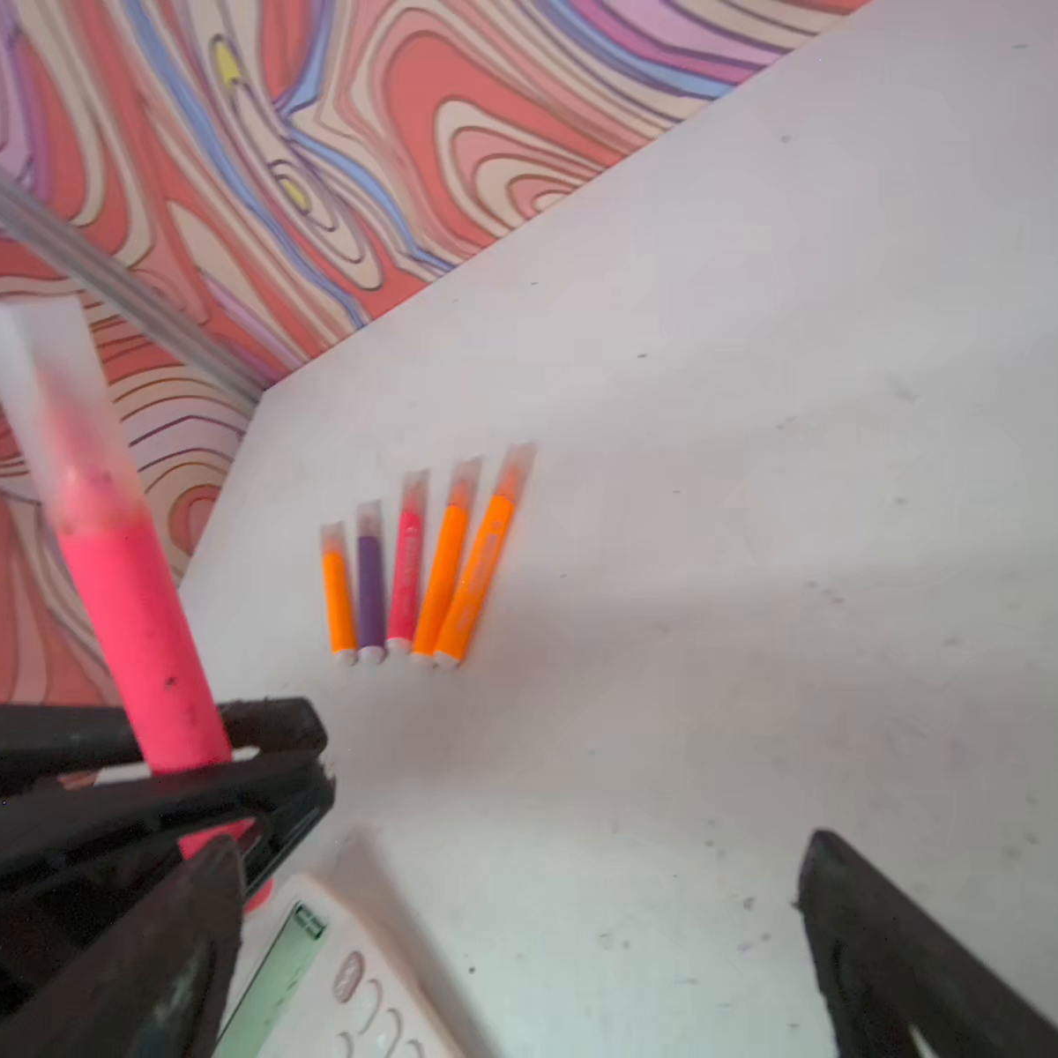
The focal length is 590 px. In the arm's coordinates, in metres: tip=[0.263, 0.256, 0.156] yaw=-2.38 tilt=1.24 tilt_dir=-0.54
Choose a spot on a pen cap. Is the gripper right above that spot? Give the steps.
Pen cap: pixel (31, 336)
Where the gripper would land: (790, 946)
Gap right in the image ≈ -0.032 m
Gap up in the image ≈ 0.065 m
Image right, in the arm's axes = (cos(yaw), sin(yaw)) = (cos(-2.38), sin(-2.38)) = (-0.724, -0.690)
Image up, in the arm's axes = (-sin(yaw), cos(yaw)) = (0.690, -0.724)
Move = gap right × image right + gap up × image up = -0.032 × (-0.724, -0.690) + 0.065 × (0.690, -0.724) = (0.068, -0.025) m
Goal = tip + move = (0.263, 0.256) + (0.068, -0.025) = (0.331, 0.231) m
Length of the move = √(0.068² + (-0.025)²) = 0.072 m
Lined up (within 0.02 m)? 0.072 ≥ 0.02, so no
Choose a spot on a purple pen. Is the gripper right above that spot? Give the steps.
Purple pen: pixel (372, 592)
Where the gripper would land: (790, 946)
Gap right in the image ≈ -0.213 m
Gap up in the image ≈ 0.200 m
Image right, in the arm's axes = (cos(yaw), sin(yaw)) = (cos(-2.38), sin(-2.38)) = (-0.724, -0.690)
Image up, in the arm's axes = (-sin(yaw), cos(yaw)) = (0.690, -0.724)
Move = gap right × image right + gap up × image up = -0.213 × (-0.724, -0.690) + 0.200 × (0.690, -0.724) = (0.292, 0.002) m
Goal = tip + move = (0.263, 0.256) + (0.292, 0.002) = (0.555, 0.258) m
Length of the move = √(0.292² + 0.002²) = 0.292 m
Lined up (within 0.02 m)? 0.292 ≥ 0.02, so no
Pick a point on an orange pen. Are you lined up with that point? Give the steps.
Orange pen: pixel (489, 538)
Where the gripper would land: (790, 946)
Gap right in the image ≈ -0.111 m
Gap up in the image ≈ 0.196 m
Image right, in the arm's axes = (cos(yaw), sin(yaw)) = (cos(-2.38), sin(-2.38)) = (-0.724, -0.690)
Image up, in the arm's axes = (-sin(yaw), cos(yaw)) = (0.690, -0.724)
Move = gap right × image right + gap up × image up = -0.111 × (-0.724, -0.690) + 0.196 × (0.690, -0.724) = (0.216, -0.065) m
Goal = tip + move = (0.263, 0.256) + (0.216, -0.065) = (0.479, 0.191) m
Length of the move = √(0.216² + (-0.065)²) = 0.226 m
Lined up (within 0.02 m)? 0.226 ≥ 0.02, so no
